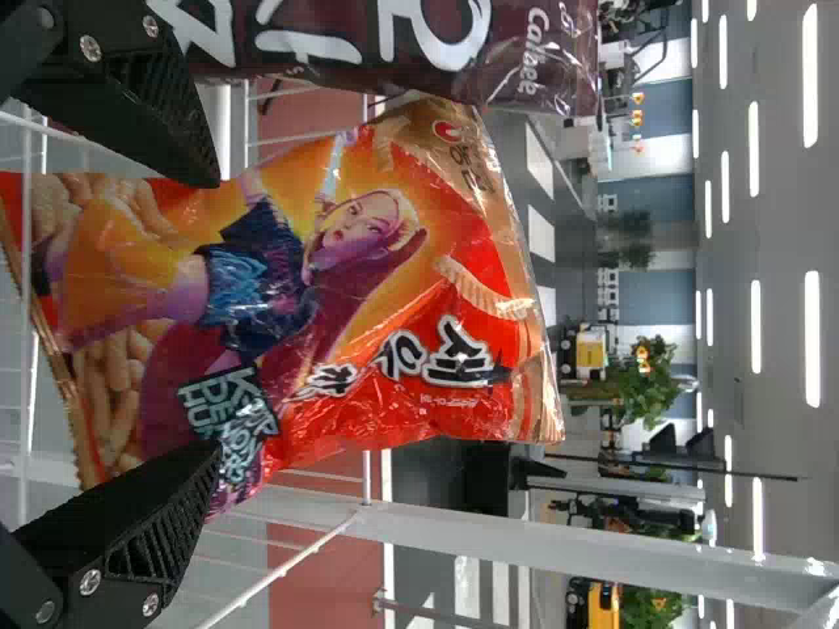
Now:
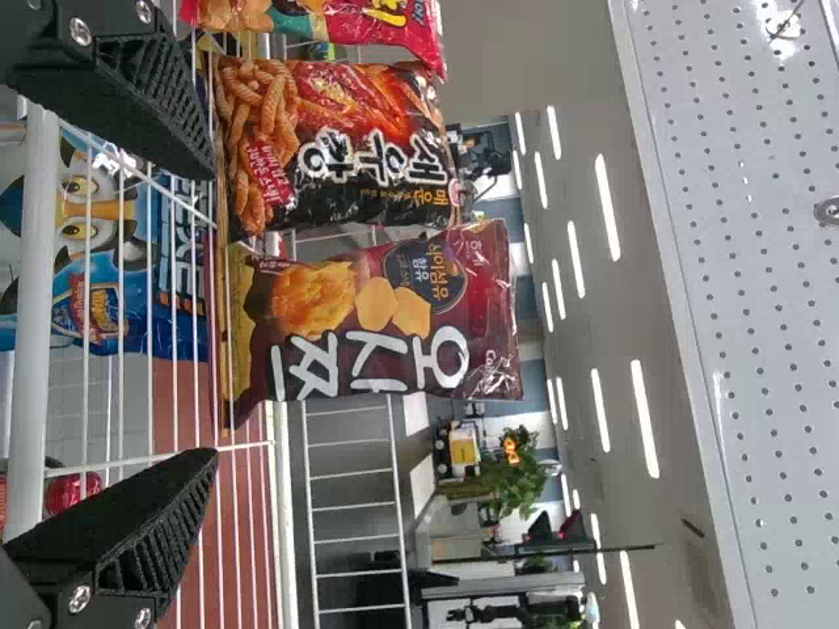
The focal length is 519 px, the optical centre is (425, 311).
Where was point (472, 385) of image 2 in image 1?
[497, 77]
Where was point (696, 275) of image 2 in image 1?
out of view
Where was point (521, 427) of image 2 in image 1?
[657, 337]
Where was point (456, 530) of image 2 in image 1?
[573, 429]
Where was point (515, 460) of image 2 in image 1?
[646, 370]
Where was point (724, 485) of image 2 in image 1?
out of view
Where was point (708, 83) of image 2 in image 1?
out of view
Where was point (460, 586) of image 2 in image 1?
[568, 480]
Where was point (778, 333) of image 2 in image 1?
out of view
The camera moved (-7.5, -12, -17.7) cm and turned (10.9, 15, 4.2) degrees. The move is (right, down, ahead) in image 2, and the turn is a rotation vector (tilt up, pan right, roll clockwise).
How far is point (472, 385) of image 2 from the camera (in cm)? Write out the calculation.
Same point in image 1: (497, 77)
Lens distortion: small
Without the rotation = (497, 77) rotated by (-10.9, -15, -4.2) degrees = (347, 188)
Parallax in y = 188 − 385 = -197 px
Pixels from centre = 188 − 311 = -123 px
Depth = (focal length × move down − pixels from centre × move ahead) / parallax = (519 × (-12) − (-123) × (-17.7)) / (-197) = (-6228 − 2177.1) / (-197) = -8405.1 / (-197) = 42.7 cm
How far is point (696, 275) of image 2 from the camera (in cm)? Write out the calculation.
Same point in image 1: out of view, so can't triangulate
Depth by eye ≈ 42.9 cm
